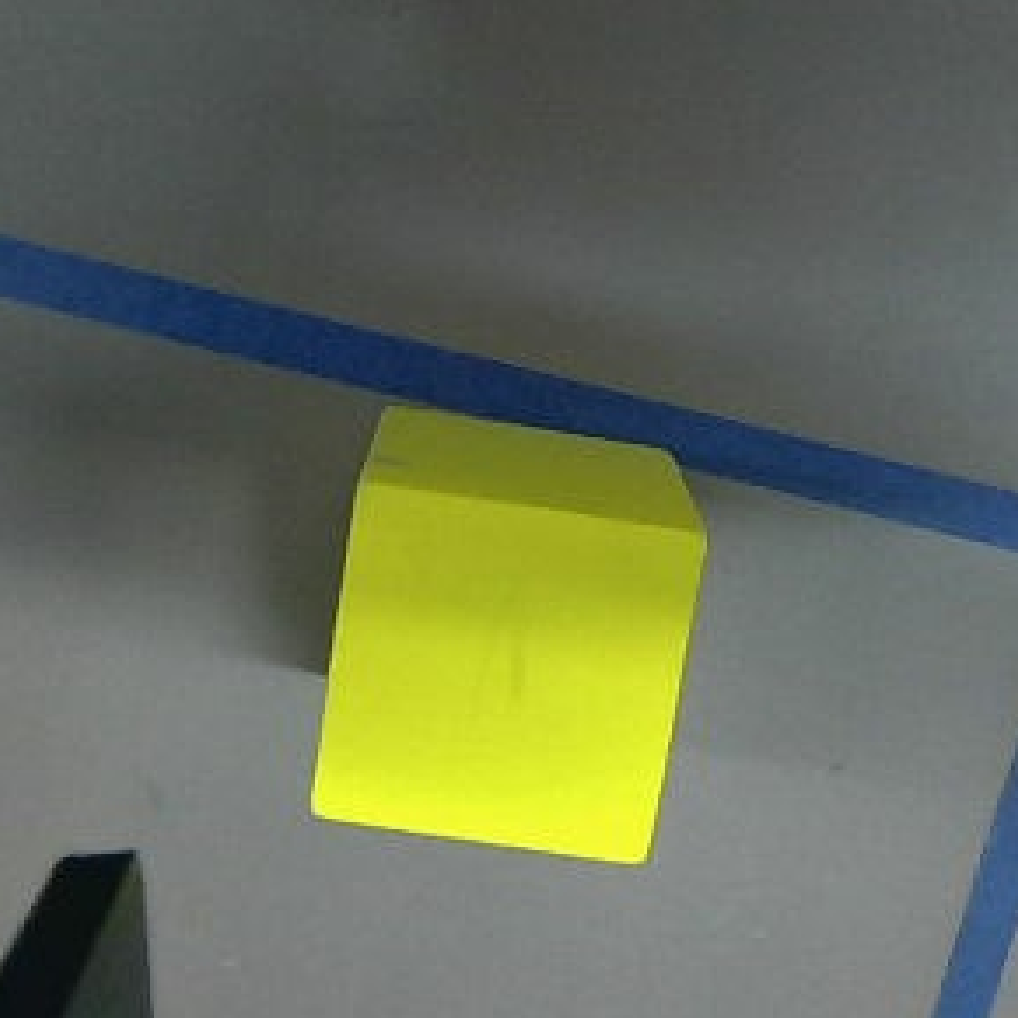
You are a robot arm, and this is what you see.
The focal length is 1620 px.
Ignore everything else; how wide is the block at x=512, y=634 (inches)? 1.8 inches
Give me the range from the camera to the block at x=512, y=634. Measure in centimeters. 20.9 centimeters
